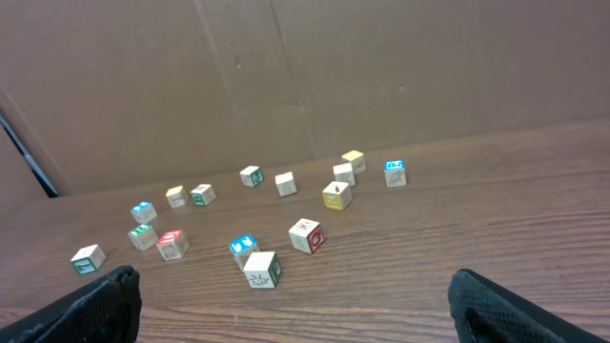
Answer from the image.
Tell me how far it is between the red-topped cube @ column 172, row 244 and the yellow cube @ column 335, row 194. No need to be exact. 25 centimeters
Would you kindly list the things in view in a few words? Small coloured cubes, a wooden surface, a plain wall, dark gripper fingers
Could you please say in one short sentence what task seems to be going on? The gripper seems to be getting ready to pick up or sort the small objects scattered in front of it.
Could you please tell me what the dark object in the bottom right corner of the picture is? A black gripper finger
